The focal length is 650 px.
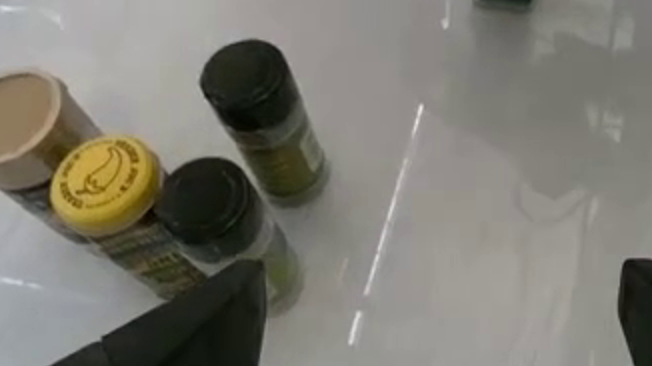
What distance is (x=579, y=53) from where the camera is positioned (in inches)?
16.54

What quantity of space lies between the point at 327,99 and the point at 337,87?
11mm

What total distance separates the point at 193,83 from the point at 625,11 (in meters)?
0.308

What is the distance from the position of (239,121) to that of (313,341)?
129 millimetres

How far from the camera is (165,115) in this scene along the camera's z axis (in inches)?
18.17

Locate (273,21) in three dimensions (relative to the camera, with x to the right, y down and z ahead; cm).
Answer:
(-3.8, -12.1, 48.6)

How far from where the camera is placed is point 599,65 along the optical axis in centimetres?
41.3

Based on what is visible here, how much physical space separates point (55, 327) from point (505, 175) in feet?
0.932

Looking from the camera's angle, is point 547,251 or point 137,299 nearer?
point 547,251

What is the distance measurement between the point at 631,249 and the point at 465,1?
21.4cm

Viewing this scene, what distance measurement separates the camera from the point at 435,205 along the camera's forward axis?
387mm

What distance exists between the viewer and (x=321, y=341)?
363 mm

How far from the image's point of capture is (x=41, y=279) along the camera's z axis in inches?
16.43

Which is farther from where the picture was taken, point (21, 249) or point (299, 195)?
point (21, 249)

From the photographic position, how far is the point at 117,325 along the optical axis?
393 millimetres

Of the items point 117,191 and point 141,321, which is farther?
point 117,191

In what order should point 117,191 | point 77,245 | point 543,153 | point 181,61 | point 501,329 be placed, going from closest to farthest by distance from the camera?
point 117,191 < point 501,329 < point 543,153 < point 77,245 < point 181,61

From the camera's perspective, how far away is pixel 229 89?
323 millimetres

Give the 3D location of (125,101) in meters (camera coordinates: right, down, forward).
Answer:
(-0.142, -0.059, 0.475)

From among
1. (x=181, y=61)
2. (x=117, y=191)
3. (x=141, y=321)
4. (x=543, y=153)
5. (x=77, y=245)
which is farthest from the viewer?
(x=181, y=61)

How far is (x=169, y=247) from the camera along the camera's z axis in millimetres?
337

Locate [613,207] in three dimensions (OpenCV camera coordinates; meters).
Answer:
(0.168, 0.014, 0.364)

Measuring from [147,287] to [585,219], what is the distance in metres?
0.254
